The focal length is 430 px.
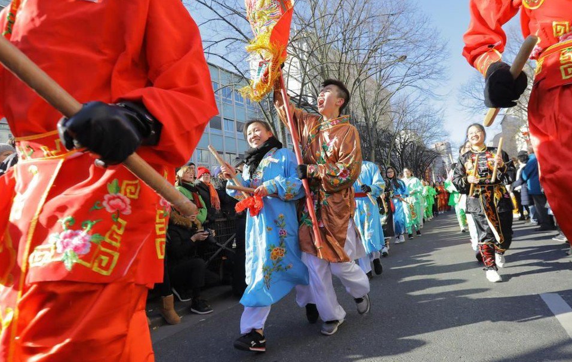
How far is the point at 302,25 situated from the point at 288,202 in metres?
10.6

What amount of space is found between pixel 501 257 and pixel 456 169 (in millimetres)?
1319

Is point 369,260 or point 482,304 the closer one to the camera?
point 482,304

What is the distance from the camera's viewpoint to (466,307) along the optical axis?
3806 mm

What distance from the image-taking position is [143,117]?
3.38 ft

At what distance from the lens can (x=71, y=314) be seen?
3.34 ft

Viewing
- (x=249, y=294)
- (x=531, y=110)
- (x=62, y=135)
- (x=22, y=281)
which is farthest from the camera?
(x=249, y=294)

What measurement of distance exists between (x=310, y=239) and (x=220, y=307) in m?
2.09

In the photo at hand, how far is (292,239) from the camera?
11.7ft

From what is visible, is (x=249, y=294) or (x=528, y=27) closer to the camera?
(x=528, y=27)

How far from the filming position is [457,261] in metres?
6.61

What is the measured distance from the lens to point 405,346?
2988 mm

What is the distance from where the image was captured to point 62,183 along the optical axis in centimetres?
113

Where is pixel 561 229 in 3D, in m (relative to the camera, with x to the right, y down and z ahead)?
(0.97, 0.17, 1.45)

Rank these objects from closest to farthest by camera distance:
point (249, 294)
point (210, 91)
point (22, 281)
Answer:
point (22, 281) < point (210, 91) < point (249, 294)

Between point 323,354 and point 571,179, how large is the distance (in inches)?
86.5

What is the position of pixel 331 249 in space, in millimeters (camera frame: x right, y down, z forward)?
(379, 567, 3517)

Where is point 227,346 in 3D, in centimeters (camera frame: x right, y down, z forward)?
(-47, 134, 354)

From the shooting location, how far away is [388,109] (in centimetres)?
2522

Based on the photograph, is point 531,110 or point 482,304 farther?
point 482,304

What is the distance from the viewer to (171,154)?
115cm

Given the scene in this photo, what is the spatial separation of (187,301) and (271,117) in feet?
27.3

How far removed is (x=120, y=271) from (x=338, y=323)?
2766mm
